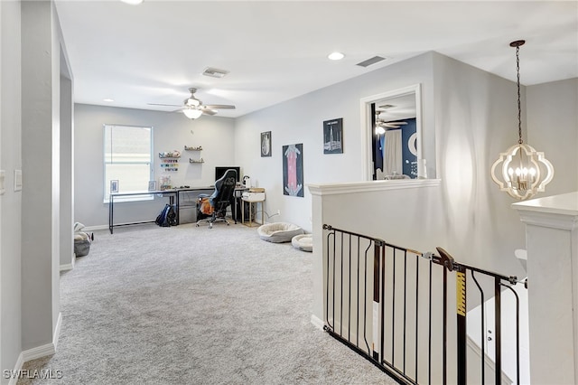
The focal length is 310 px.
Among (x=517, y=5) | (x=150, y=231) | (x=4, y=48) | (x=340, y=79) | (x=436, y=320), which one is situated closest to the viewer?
(x=4, y=48)

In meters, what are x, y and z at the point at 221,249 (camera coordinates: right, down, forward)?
(-1.01, 0.86, 4.64)

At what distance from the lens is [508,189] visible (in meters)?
3.48

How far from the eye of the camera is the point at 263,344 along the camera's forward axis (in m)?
2.11

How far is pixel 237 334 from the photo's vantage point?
2.24 m

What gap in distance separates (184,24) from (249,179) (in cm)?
466

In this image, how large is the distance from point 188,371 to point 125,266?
2.52m

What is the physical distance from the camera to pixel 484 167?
4.10 m

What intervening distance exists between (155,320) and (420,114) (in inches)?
135

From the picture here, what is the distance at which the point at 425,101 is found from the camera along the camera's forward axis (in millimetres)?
3516

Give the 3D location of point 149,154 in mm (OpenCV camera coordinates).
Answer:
(-3095, -831, 6824)

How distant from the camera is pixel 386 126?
25.8ft

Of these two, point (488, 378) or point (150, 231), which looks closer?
point (488, 378)

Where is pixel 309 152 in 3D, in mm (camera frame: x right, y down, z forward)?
(356, -704, 5391)

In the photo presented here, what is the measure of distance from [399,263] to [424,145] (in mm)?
1418

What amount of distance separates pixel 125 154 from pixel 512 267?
7339 millimetres

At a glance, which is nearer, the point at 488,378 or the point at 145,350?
the point at 145,350

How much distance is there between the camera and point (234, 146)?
788 centimetres

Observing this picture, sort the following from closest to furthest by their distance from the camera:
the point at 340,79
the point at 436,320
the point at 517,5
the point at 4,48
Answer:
the point at 4,48
the point at 517,5
the point at 436,320
the point at 340,79

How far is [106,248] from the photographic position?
185 inches

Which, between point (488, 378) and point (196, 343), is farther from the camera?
point (488, 378)

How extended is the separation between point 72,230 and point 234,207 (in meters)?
3.54

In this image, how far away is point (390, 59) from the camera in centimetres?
370
